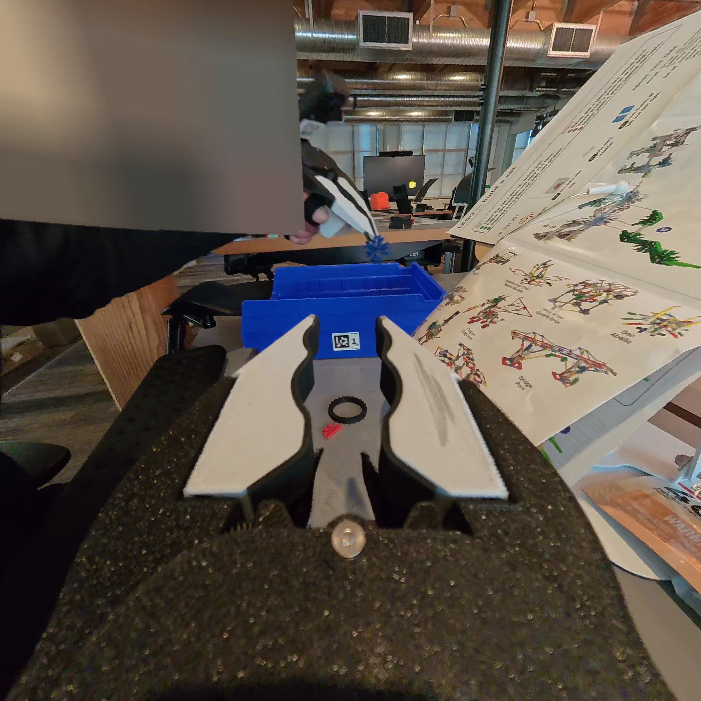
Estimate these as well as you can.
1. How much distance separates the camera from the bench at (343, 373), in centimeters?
I'd say 42.2 cm.
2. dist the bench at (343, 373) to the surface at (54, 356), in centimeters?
Close to 275.0 cm.
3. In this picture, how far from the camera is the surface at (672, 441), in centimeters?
Approximately 28.0 cm.
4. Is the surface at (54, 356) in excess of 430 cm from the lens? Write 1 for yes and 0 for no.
0
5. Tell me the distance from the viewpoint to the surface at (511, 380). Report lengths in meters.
Looks like 0.168 m.
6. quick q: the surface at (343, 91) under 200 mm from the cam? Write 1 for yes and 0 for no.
0
